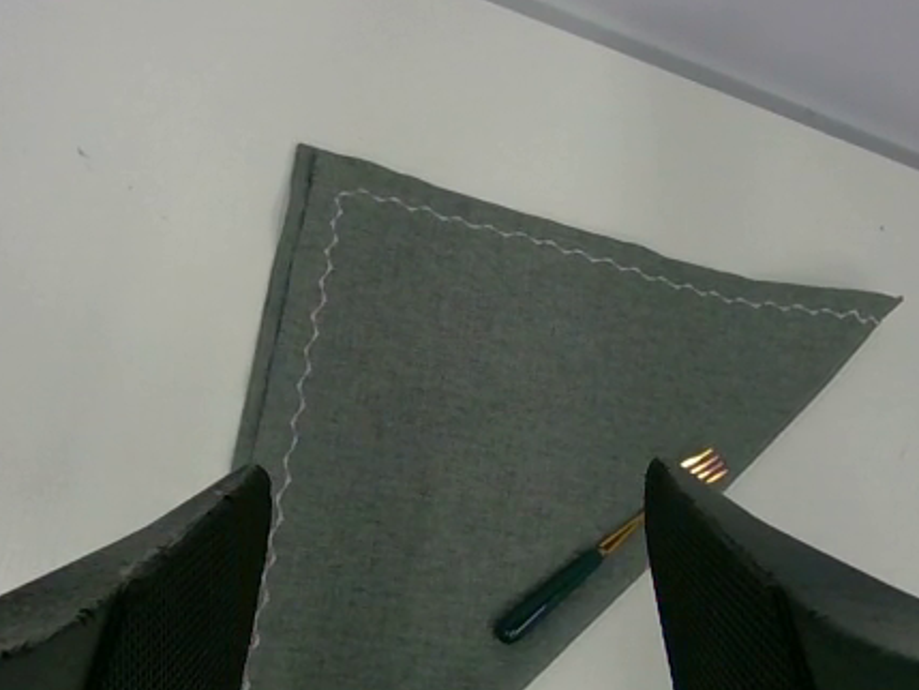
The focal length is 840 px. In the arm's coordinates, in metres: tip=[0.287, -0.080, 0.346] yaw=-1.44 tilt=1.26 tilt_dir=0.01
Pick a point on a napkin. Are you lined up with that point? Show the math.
Napkin: at (472, 384)
Spot straight below the gripper: (231, 611)
Error right in the image ≈ 0.136 m
Error up in the image ≈ 0.143 m
Image right, in the arm's axes = (cos(yaw), sin(yaw)) = (cos(-1.44), sin(-1.44)) = (0.130, -0.991)
Image up, in the arm's axes = (-sin(yaw), cos(yaw)) = (0.991, 0.130)
Move = error right · image right + error up · image up = 0.136 · (0.130, -0.991) + 0.143 · (0.991, 0.130) = (0.159, -0.116) m
Target = tip + move = (0.287, -0.080) + (0.159, -0.116) = (0.446, -0.196) m
Length of the move = √(0.159² + (-0.116)²) = 0.197 m
Lined up (within 0.02 m)? 0.197 ≥ 0.02, so no
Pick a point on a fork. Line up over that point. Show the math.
Fork: at (603, 553)
Spot straight below the gripper: (231, 611)
Error right in the image ≈ 0.221 m
Error up in the image ≈ 0.040 m
Image right, in the arm's axes = (cos(yaw), sin(yaw)) = (cos(-1.44), sin(-1.44)) = (0.130, -0.991)
Image up, in the arm's axes = (-sin(yaw), cos(yaw)) = (0.991, 0.130)
Move = error right · image right + error up · image up = 0.221 · (0.130, -0.991) + 0.040 · (0.991, 0.130) = (0.068, -0.214) m
Target = tip + move = (0.287, -0.080) + (0.068, -0.214) = (0.355, -0.294) m
Length of the move = √(0.068² + (-0.214)²) = 0.225 m
Lined up before the move (within 0.02 m)? 0.225 ≥ 0.02, so no
